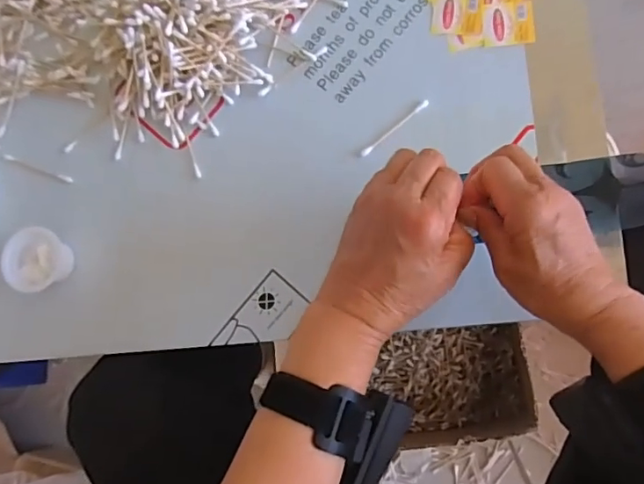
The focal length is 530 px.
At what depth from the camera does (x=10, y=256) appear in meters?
0.48

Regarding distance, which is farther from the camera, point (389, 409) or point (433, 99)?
point (433, 99)

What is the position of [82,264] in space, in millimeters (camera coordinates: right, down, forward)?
(-203, 20, 487)

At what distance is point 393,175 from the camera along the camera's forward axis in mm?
326

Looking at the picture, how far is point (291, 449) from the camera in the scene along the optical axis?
0.28 m

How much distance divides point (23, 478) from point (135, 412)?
0.56 meters

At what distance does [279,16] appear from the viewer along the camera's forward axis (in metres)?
0.48

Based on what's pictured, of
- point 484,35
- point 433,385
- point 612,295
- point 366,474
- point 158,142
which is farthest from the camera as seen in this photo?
point 433,385

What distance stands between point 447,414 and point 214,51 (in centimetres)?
58.6

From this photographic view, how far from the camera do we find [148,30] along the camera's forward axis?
455mm

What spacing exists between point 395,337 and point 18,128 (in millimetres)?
541

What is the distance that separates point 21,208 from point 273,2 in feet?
0.95

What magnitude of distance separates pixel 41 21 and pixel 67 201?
0.18 m

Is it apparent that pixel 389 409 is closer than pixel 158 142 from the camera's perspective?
Yes

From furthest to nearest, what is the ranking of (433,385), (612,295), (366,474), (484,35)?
(433,385) → (484,35) → (366,474) → (612,295)

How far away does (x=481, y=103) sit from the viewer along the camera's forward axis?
43.2cm

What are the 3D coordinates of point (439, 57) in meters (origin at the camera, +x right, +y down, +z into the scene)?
(0.104, -0.159, 0.446)

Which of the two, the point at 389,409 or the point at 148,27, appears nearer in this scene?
the point at 389,409

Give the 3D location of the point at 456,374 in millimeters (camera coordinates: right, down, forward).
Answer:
(204, 199, 763)

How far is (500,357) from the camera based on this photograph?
77.8 centimetres

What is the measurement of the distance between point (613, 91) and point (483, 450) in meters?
0.64

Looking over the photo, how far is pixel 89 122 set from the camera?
51.1 centimetres

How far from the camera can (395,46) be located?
459 millimetres
